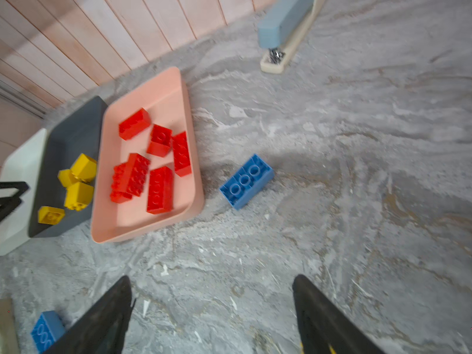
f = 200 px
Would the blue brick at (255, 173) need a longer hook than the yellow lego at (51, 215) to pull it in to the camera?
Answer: No
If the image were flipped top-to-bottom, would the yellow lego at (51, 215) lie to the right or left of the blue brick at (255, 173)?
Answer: Left
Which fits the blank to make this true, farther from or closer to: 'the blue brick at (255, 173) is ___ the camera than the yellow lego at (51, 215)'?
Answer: Closer to
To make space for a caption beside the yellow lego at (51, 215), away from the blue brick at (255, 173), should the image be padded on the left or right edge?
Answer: Left
